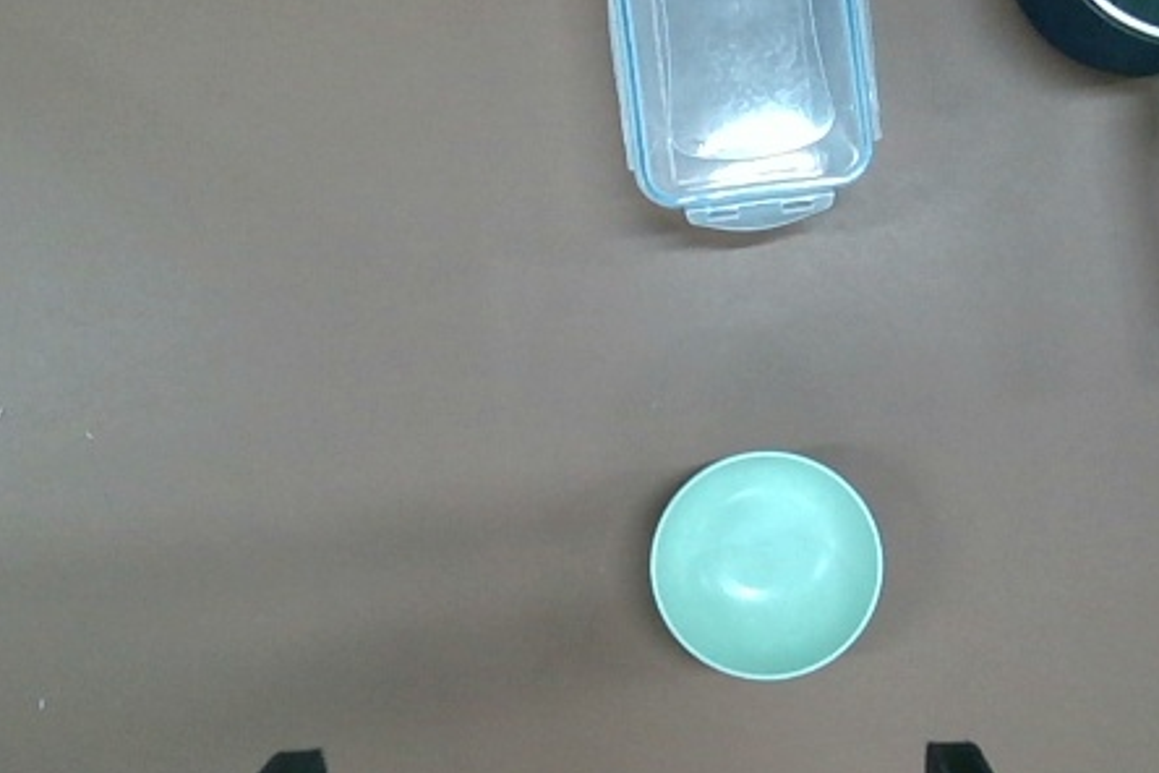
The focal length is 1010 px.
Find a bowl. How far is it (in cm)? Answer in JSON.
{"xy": [768, 541], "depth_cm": 62.9}
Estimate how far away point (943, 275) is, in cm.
62.8
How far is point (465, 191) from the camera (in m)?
0.627
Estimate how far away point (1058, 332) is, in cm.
62.8
